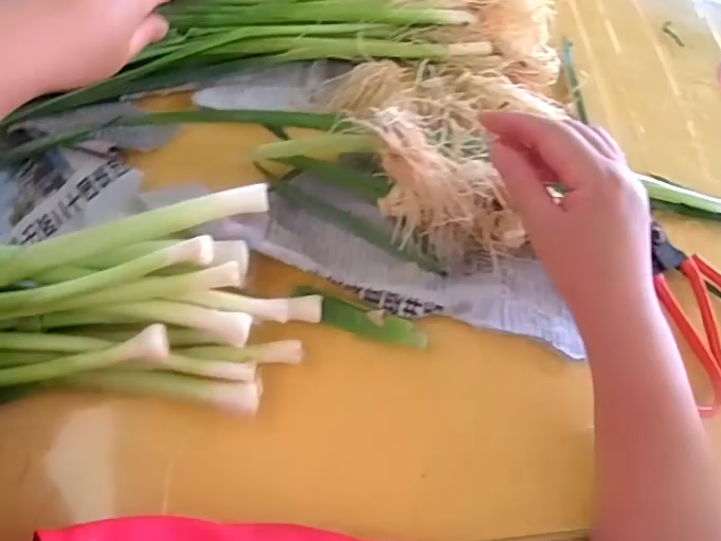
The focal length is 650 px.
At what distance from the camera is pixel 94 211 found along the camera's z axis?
387 mm

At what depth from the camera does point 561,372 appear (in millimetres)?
387

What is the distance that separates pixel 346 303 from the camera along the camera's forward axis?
0.377 meters

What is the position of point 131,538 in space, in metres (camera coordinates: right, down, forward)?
(-0.098, 0.113, 0.249)

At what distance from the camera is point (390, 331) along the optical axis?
37.2 centimetres

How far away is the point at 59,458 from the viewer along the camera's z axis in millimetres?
338

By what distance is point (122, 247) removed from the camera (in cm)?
32.5

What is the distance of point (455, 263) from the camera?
0.397m

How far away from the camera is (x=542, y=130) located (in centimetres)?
31.8

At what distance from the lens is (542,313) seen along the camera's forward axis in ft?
1.273
